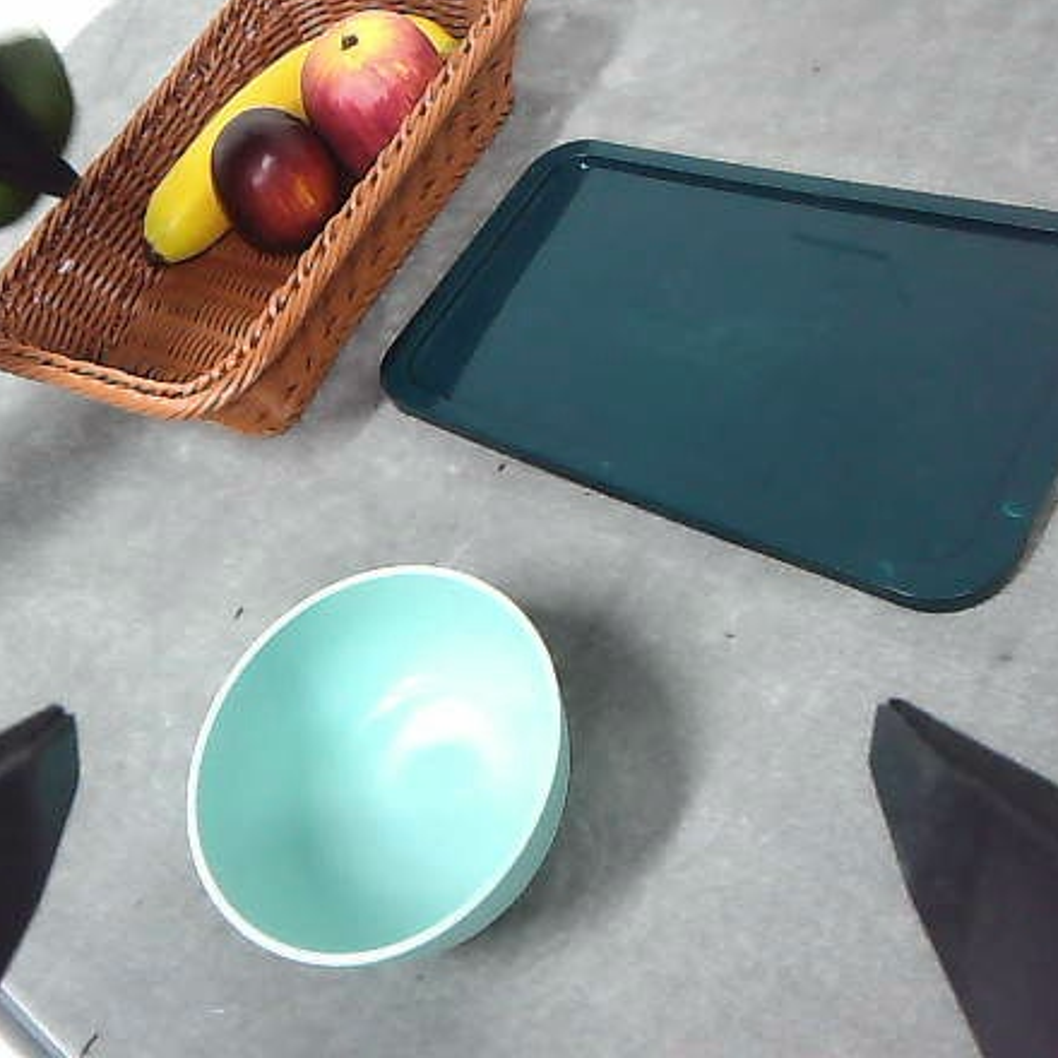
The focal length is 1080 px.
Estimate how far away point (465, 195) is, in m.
0.534
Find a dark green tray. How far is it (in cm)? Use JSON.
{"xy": [847, 378], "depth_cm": 39.0}
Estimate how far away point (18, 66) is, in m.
0.419
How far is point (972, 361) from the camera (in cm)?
37.4
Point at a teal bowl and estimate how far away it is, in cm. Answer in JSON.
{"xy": [376, 782], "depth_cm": 36.8}
